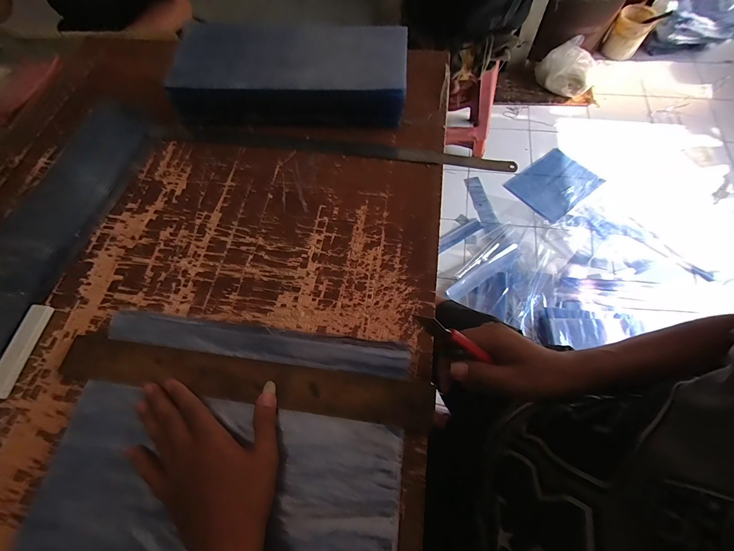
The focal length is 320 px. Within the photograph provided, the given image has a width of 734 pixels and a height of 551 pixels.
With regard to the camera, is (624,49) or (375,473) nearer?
(375,473)

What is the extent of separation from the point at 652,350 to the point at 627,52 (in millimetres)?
2469

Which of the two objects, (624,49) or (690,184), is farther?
(624,49)

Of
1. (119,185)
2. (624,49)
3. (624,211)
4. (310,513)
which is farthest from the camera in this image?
(624,49)

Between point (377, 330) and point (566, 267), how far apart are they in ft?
4.238

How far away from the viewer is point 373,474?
0.330m

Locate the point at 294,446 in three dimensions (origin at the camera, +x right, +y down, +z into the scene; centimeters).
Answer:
(-7.7, 18.1, 34.1)

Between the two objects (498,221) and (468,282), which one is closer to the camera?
(468,282)

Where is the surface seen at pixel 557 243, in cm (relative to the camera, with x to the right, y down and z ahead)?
(85.3, -14.1, 143.5)

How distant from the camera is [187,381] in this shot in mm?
363

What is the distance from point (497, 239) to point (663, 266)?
2.284ft

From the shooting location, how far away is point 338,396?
1.169 ft

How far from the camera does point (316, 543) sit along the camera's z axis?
31.0 centimetres

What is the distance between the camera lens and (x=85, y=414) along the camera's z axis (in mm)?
363

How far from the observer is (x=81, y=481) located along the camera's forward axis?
33.0cm

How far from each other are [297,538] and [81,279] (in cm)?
43.2

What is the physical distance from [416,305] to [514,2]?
1167mm

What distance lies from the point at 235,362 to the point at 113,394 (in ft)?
0.449

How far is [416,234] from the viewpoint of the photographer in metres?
0.459

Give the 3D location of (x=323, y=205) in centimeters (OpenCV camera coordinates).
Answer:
(-6.5, -10.4, 48.2)

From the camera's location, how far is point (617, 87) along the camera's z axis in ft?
6.042

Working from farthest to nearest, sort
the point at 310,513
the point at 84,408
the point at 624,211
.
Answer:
the point at 624,211, the point at 84,408, the point at 310,513

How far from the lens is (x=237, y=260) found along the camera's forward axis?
0.446m
